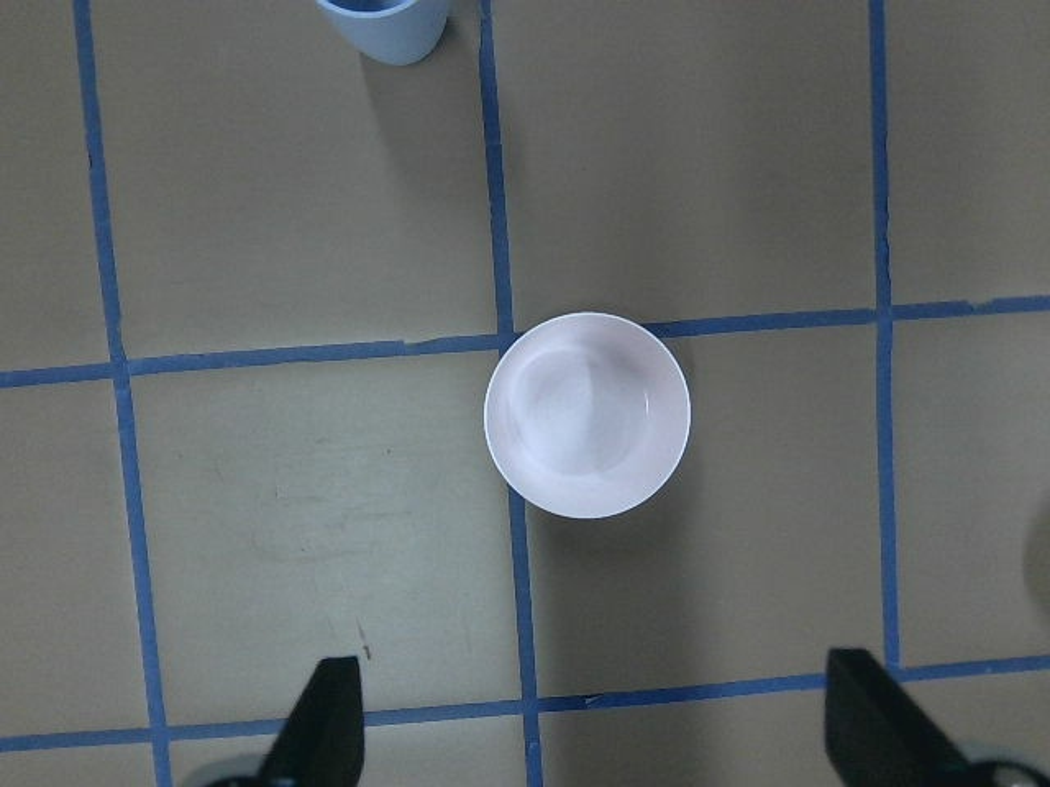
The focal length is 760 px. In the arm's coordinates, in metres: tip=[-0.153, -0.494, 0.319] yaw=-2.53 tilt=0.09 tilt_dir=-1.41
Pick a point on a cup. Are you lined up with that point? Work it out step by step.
Cup: at (396, 31)
Where the gripper would land: (535, 471)
Gap right in the picture ≈ -0.070 m
Gap up in the picture ≈ 0.238 m
Picture right, in the arm's axes = (cos(yaw), sin(yaw)) = (cos(-2.53), sin(-2.53)) = (-0.819, -0.574)
Picture up, in the arm's axes = (-sin(yaw), cos(yaw)) = (0.574, -0.819)
Move = gap right * picture right + gap up * picture up = -0.070 * (-0.819, -0.574) + 0.238 * (0.574, -0.819) = (0.194, -0.155) m
New position = tip + move = (-0.153, -0.494) + (0.194, -0.155) = (0.041, -0.649) m
Length of the move = sqrt(0.194^2 + (-0.155)^2) = 0.248 m
Lined up (within 0.02 m)? 0.248 >= 0.02, so no
